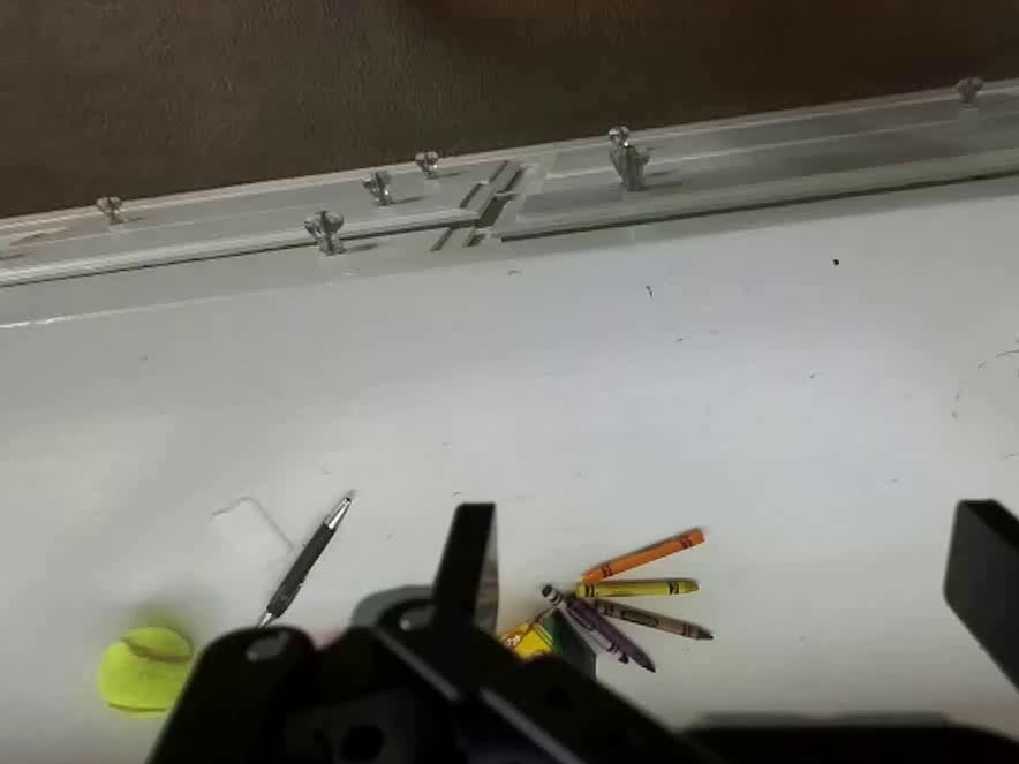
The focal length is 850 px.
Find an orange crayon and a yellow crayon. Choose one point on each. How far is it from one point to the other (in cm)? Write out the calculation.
Orange crayon: at (693, 537), depth ≈ 58.4 cm
Yellow crayon: at (632, 585), depth ≈ 59.9 cm
Offset across the image ≈ 5.5 cm
Depth offset = 59.9 − 58.4 = 1.5 cm
Straight-line distance = √(offset across the image² + depth offset²) = √(5.5² + 1.5²) = 5.7 cm
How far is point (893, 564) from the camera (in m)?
0.59
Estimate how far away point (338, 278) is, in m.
0.52
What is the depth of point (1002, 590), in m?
0.14
